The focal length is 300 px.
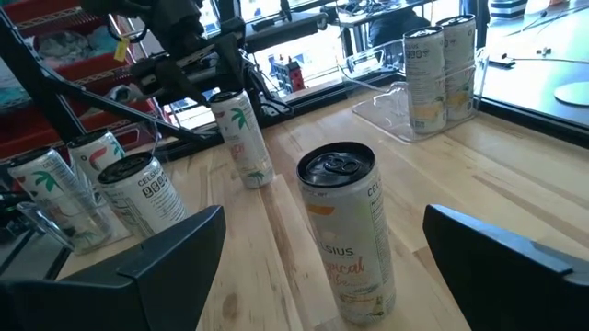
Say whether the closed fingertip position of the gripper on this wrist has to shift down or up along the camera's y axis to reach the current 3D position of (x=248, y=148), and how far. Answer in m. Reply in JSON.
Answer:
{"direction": "up", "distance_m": 0.044}

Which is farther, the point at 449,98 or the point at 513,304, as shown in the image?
the point at 449,98

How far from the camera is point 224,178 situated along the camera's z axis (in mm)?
552

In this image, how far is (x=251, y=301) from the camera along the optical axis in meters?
0.312

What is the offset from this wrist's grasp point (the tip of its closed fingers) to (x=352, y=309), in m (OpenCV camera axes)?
(0.033, 0.103, 0.142)

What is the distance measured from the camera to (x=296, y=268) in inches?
13.21

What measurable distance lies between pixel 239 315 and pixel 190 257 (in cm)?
25.7

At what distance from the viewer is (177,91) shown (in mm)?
433

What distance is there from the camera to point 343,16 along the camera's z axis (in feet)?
8.045

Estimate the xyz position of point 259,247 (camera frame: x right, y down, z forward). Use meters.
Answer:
(-0.052, 0.104, 0.377)

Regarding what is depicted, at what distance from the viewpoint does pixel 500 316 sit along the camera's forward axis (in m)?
0.072

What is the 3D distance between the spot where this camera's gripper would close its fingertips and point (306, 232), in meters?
0.279

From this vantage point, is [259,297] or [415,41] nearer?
[259,297]

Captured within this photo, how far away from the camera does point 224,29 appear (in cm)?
44.4

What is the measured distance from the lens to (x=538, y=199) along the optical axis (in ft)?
1.083

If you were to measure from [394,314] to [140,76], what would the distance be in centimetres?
41.5

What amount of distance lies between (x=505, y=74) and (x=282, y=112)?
2.766m

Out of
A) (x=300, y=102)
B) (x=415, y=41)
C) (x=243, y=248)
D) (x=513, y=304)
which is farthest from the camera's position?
(x=300, y=102)

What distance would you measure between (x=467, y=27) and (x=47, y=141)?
2.494m

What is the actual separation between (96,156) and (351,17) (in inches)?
94.28

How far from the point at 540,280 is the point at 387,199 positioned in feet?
1.111

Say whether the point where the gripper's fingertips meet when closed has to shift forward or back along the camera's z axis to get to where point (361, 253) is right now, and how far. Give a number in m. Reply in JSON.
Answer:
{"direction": "forward", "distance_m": 0.102}

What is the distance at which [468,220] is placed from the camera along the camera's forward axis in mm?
91

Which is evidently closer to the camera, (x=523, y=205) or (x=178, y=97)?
(x=523, y=205)

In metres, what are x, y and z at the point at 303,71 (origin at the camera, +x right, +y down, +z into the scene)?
(0.037, -1.124, 3.570)

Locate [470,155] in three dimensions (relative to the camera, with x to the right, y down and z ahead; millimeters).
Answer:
(243, -14, 425)

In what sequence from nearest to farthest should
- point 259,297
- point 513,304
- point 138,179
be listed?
point 513,304 < point 138,179 < point 259,297
